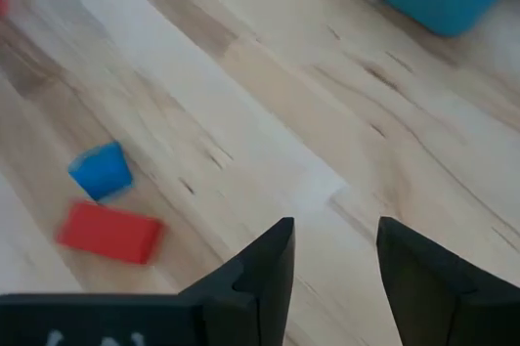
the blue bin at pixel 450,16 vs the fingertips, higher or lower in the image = higher
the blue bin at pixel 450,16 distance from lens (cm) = 23
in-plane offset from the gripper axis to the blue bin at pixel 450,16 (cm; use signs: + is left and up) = [-9, +9]
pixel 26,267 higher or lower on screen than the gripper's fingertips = lower
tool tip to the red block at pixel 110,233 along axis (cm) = 8
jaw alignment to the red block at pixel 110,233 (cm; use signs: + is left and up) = [+14, -5]
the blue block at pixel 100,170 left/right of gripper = left
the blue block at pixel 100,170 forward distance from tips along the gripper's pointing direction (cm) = 11
